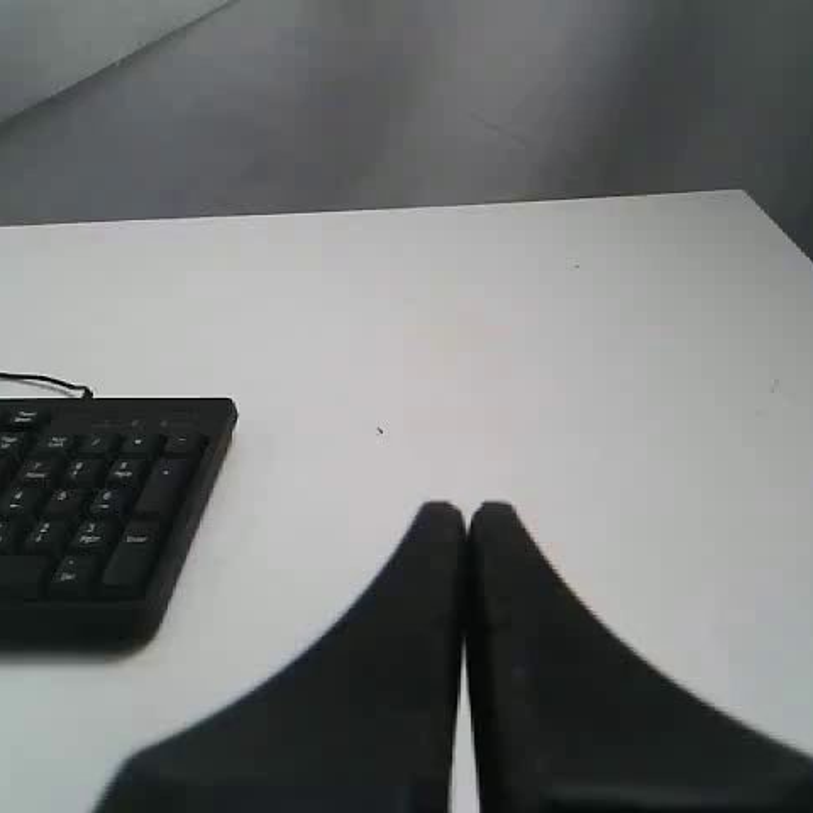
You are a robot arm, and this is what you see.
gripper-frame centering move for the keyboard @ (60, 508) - 15.2 cm to the left, 8.9 cm down
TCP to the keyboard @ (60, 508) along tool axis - 18.7 cm
